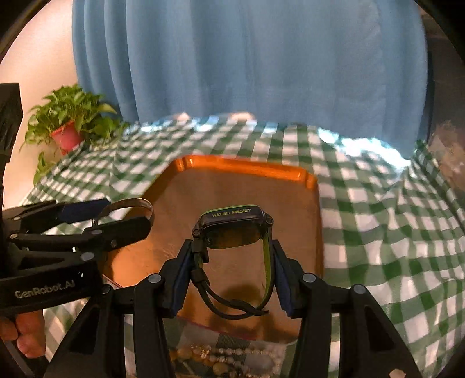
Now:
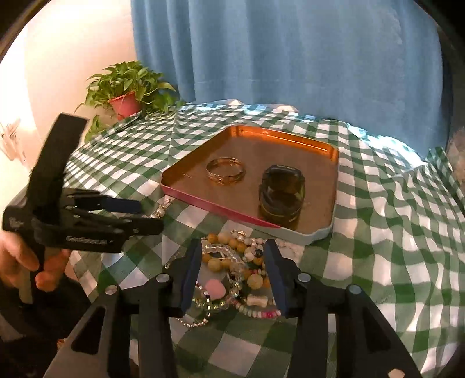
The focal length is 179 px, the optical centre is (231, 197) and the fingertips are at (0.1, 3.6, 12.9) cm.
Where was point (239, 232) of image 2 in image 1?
[201, 349]
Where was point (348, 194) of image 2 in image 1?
[337, 245]
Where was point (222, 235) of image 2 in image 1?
[182, 350]
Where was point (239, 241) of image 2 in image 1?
[204, 359]
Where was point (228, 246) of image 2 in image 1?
[192, 361]
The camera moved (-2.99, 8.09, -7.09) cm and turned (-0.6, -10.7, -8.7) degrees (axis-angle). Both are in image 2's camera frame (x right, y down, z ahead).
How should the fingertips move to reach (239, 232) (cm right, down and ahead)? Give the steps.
In image 1: (201, 349)
Lens distortion: too large to triangulate
Estimated depth: about 18.2 cm
Right of the camera = (x - centre x) * depth / focal length = (239 - 231) * 18.2 / 179 = 0.8 cm
Down from the camera = (y - centre y) * depth / focal length = (232 - 197) * 18.2 / 179 = 3.6 cm
From the fingertips = (right, down, depth) - fingertips = (0.8, 3.6, 18.2) - (0.1, 3.6, 12.9) = (0.7, 0.0, 5.3) cm
Would the fingertips close on that exact spot? no
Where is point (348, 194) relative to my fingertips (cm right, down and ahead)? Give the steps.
In image 1: (337, 245)
Lens distortion: too large to triangulate
Estimated depth: about 22.6 cm
Right of the camera: about 17.5 cm
Down from the camera: about -0.4 cm
From the fingertips = (right, down, depth) - fingertips = (17.5, -0.4, 22.6) - (0.1, 3.6, 12.9) = (17.4, -4.0, 9.7) cm
Would the fingertips close on that exact spot? no
